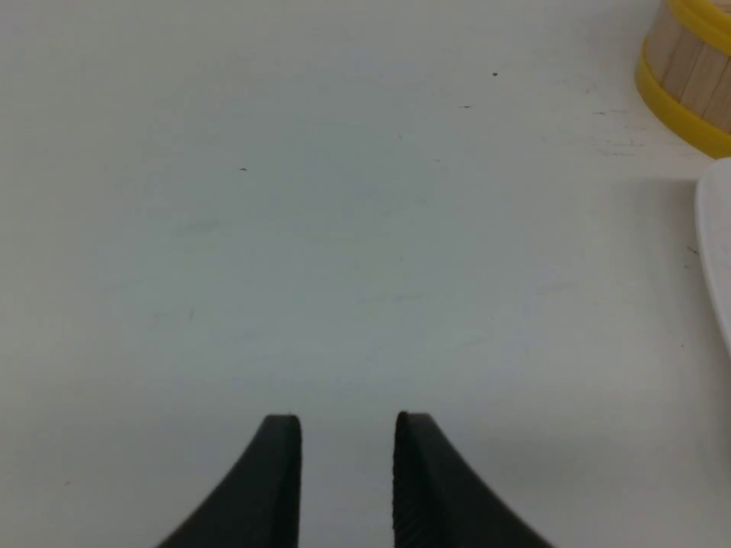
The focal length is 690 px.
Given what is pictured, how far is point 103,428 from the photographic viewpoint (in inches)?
9.61

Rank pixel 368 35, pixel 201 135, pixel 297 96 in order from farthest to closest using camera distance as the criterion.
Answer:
1. pixel 368 35
2. pixel 297 96
3. pixel 201 135

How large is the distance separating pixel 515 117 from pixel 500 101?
19 mm

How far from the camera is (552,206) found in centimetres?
35.5

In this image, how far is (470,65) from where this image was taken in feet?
1.500

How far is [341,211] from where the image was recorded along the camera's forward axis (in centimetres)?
34.2

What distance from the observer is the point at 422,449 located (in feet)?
0.330

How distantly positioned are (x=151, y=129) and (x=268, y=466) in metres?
0.328

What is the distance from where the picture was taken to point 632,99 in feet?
1.437

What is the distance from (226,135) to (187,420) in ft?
0.623

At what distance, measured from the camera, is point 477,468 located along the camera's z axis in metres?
0.244

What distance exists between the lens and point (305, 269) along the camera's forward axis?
1.019 feet

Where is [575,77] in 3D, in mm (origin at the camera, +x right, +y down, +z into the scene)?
(134, -126, 454)

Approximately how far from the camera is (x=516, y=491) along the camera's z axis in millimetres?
239

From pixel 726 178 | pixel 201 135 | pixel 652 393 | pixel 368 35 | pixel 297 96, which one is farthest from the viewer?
pixel 368 35

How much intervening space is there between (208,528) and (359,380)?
190 mm

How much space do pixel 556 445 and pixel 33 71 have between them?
14.79 inches

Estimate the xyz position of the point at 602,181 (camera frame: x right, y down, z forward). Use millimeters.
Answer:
(125, -49, 374)

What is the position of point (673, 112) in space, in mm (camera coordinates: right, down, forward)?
(177, -94, 413)

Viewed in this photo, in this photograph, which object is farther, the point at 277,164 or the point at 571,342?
the point at 277,164

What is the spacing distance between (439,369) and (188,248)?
0.129 metres

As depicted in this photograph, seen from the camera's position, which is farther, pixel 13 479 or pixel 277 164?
pixel 277 164

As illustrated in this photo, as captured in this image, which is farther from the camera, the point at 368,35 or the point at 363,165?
the point at 368,35
